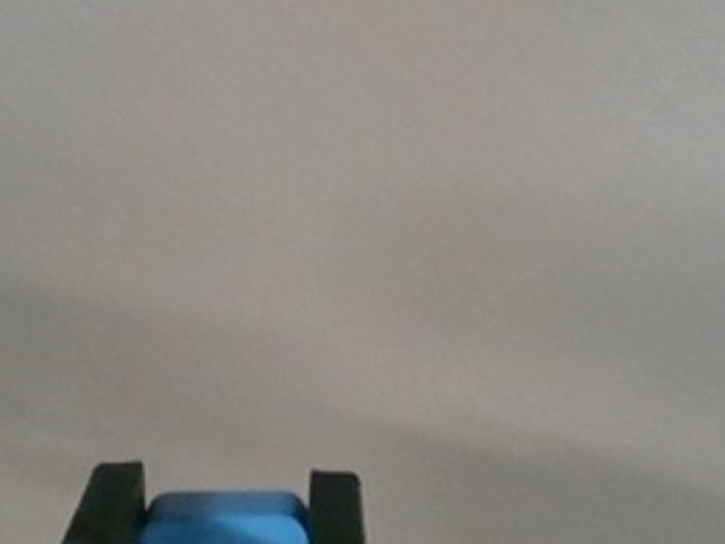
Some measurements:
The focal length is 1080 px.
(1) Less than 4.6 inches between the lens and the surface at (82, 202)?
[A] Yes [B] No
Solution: [B] No
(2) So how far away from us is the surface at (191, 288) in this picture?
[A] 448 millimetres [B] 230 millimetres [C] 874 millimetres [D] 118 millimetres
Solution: [B] 230 millimetres
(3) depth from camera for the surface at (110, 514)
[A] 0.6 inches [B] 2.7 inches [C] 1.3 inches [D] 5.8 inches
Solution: [D] 5.8 inches
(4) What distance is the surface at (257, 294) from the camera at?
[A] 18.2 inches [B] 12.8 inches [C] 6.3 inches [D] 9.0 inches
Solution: [D] 9.0 inches
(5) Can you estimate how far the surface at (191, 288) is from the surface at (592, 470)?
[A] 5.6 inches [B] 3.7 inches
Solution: [B] 3.7 inches
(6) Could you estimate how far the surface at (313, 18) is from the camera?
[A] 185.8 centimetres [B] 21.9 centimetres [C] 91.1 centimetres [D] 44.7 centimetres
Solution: [B] 21.9 centimetres
